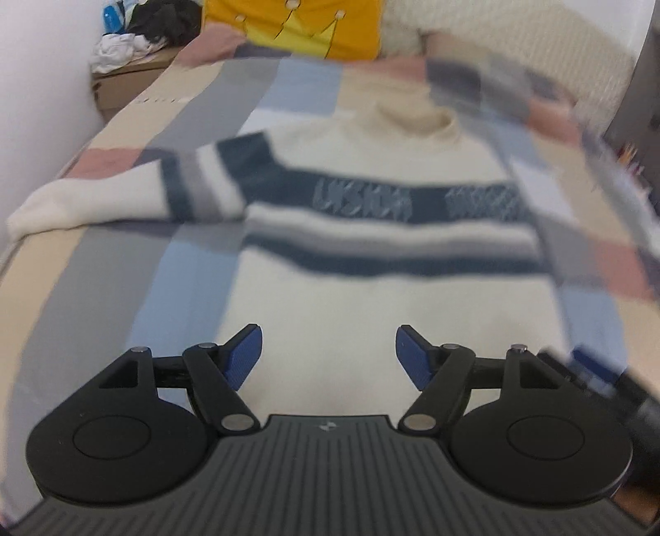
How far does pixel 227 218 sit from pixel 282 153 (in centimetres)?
16.5

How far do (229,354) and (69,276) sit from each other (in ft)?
1.39

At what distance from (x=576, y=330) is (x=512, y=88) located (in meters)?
0.86

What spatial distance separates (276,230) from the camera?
40.2 cm

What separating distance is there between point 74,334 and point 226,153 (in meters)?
0.39

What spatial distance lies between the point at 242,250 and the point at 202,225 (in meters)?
0.09

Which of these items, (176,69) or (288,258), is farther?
(176,69)

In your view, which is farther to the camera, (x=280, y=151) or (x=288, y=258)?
(x=280, y=151)

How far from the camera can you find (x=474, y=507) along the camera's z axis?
0.04 m

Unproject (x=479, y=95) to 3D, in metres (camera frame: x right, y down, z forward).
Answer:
(0.470, -0.534, 0.821)

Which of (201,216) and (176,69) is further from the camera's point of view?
(176,69)

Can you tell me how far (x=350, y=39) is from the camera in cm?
90.8

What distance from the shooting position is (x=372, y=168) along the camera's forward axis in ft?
1.72

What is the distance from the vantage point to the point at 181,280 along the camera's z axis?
0.36 m

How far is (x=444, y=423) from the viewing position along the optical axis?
0.06 m

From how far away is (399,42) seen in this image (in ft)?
3.33

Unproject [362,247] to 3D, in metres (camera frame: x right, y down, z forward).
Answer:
(0.039, -0.019, 0.411)

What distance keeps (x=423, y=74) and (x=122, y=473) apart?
3.546 ft

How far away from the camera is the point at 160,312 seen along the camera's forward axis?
0.33 m

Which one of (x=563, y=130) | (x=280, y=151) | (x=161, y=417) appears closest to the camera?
(x=161, y=417)

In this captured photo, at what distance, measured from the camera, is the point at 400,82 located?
2.713ft

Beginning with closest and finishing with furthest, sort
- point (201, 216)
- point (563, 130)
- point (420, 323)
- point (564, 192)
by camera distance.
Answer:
point (420, 323)
point (201, 216)
point (564, 192)
point (563, 130)

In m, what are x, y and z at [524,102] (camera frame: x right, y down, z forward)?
(0.646, -0.537, 0.807)
